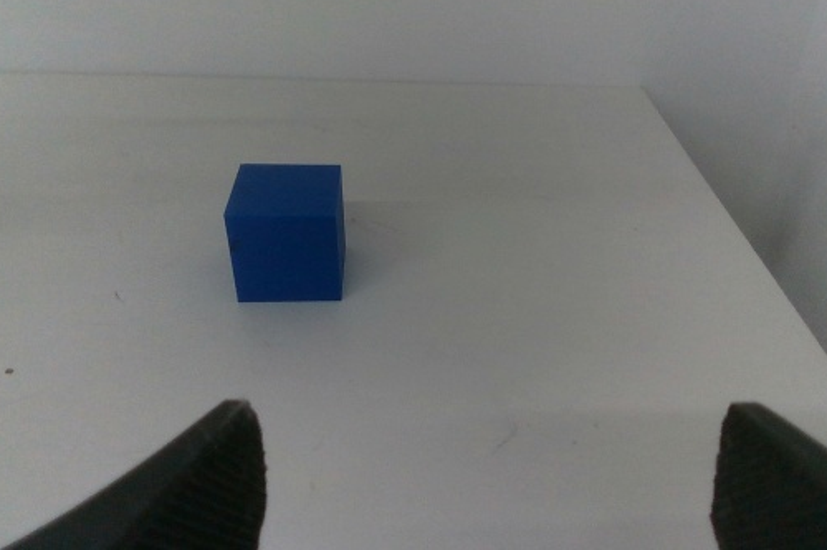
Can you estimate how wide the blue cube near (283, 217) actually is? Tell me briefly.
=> The blue cube near (283, 217): about 54 mm.
